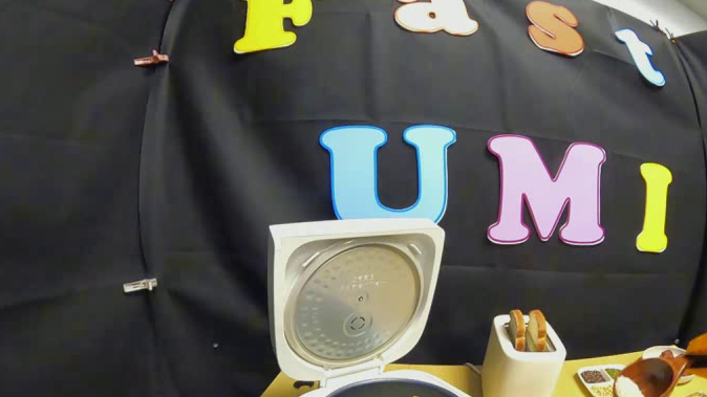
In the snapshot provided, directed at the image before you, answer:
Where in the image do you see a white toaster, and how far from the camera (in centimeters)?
(523, 370), 44.7 centimeters

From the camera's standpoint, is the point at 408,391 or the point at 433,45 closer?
the point at 408,391

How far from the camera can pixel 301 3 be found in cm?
86.1

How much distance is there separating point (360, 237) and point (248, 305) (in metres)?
0.567

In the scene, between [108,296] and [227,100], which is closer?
[108,296]

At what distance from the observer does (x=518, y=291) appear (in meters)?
0.757

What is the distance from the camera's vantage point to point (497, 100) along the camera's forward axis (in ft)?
2.651

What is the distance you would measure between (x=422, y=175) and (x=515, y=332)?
1.504ft

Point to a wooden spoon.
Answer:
(648, 381)

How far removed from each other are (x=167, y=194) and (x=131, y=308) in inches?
14.48

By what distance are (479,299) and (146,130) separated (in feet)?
3.402

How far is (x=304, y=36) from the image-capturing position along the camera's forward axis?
85.5cm

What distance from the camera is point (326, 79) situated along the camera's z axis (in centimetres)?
84.2

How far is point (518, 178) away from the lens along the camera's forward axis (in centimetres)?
78.3

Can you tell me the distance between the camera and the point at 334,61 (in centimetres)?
84.5

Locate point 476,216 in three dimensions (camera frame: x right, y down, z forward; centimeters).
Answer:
(30.3, 4.1, 78.5)

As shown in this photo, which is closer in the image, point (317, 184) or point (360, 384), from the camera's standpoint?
point (360, 384)

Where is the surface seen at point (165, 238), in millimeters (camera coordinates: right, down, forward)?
(-510, 108, 804)

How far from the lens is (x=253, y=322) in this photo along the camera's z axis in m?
0.793
